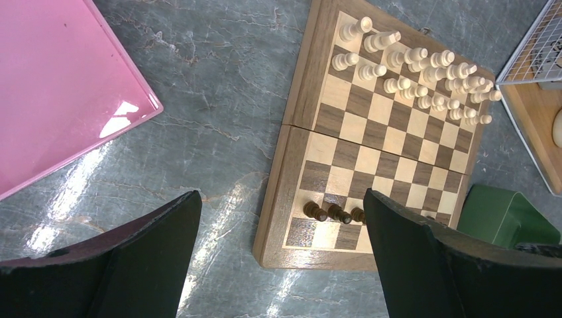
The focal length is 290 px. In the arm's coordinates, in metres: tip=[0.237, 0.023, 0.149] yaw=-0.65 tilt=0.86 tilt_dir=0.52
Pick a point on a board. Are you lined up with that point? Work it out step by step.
Board: at (281, 192)
Spot straight below the gripper: (223, 164)
Error right in the image ~ 0.051 m
Error up in the image ~ -0.028 m
Image right, in the arm's axes = (cos(yaw), sin(yaw)) = (cos(-0.65), sin(-0.65)) = (0.796, -0.605)
Image up, in the arm's axes = (-sin(yaw), cos(yaw)) = (0.605, 0.796)
Move = error right * image right + error up * image up = 0.051 * (0.796, -0.605) + (-0.028) * (0.605, 0.796) = (0.024, -0.053) m
Target = tip + move = (0.237, 0.023) + (0.024, -0.053) = (0.261, -0.030) m
Distance to move = sqrt(0.024**2 + (-0.053)**2) = 0.058 m
Lined up (within 0.02 m)? 0.058 >= 0.02, so no
